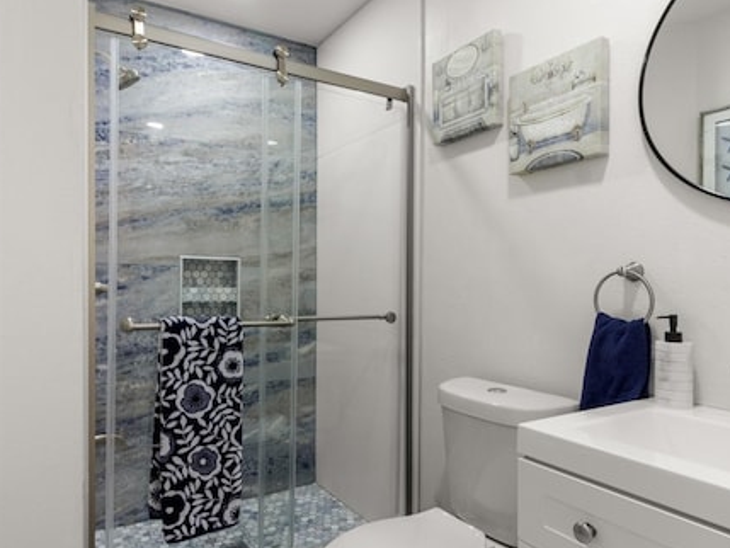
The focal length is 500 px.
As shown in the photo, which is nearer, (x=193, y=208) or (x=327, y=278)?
(x=193, y=208)

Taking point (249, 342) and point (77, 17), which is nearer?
point (77, 17)

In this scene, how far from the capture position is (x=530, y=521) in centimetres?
100

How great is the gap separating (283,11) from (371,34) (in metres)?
0.44

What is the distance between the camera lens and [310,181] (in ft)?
6.51

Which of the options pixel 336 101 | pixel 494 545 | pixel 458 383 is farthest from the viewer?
pixel 336 101

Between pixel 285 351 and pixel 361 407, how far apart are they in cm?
50

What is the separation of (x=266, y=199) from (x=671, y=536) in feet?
4.87

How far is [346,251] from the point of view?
2104 millimetres

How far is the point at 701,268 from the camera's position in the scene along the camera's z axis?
46.4 inches

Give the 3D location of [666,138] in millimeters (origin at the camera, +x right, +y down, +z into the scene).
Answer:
(714, -320, 1238)

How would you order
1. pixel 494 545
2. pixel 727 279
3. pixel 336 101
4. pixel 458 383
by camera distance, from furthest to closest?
pixel 336 101 > pixel 458 383 > pixel 494 545 > pixel 727 279

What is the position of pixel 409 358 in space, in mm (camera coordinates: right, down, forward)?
(179, 350, 2077)

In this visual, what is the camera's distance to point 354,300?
2116 millimetres

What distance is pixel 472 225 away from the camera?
5.87 ft

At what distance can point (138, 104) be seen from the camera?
162 cm

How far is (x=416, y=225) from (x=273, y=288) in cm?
64

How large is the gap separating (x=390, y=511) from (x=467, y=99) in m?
1.62

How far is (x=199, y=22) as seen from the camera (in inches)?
93.8

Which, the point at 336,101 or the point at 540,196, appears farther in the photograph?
the point at 336,101

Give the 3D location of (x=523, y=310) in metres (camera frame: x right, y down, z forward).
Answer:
(0.49, 0.12, 1.59)

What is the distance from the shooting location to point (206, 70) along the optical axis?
5.55 ft

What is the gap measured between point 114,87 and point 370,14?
1253 mm
